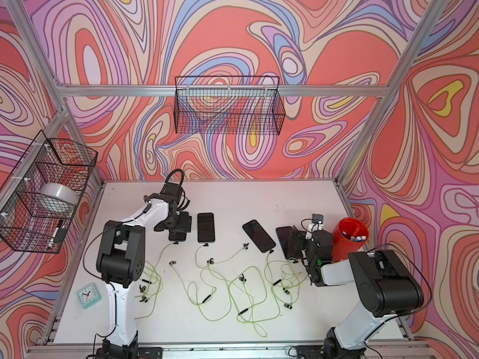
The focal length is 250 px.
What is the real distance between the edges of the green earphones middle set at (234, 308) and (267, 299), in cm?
12.1
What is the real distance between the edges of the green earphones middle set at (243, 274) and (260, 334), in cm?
19.9
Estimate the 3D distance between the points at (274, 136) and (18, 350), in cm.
116.7
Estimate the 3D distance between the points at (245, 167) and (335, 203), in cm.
44.6
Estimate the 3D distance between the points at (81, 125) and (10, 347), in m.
0.791
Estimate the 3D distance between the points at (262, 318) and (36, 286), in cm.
74.6
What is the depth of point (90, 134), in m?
1.062
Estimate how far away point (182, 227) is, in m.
0.910
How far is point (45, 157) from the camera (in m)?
0.817
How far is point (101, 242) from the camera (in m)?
0.564
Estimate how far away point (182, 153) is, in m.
1.149
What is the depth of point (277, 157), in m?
1.168
